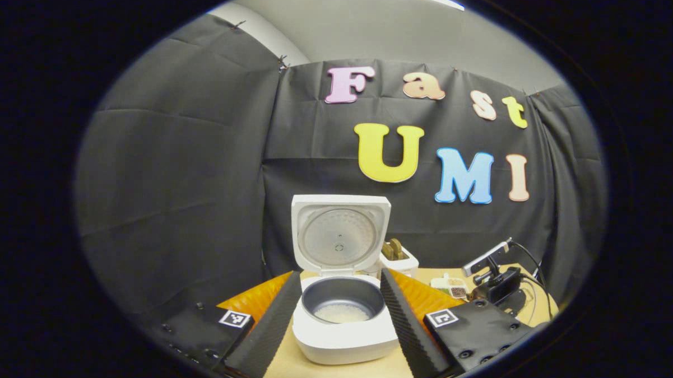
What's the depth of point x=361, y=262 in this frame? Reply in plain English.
Its depth is about 52.3 centimetres.
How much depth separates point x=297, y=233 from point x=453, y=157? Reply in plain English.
Estimated 35.6 centimetres.
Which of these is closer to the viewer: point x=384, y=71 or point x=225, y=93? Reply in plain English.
Point x=225, y=93 is nearer.
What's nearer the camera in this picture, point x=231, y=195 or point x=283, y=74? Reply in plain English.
Pretty sure it's point x=231, y=195.
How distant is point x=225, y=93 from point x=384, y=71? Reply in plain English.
Looks like 97.4 centimetres.
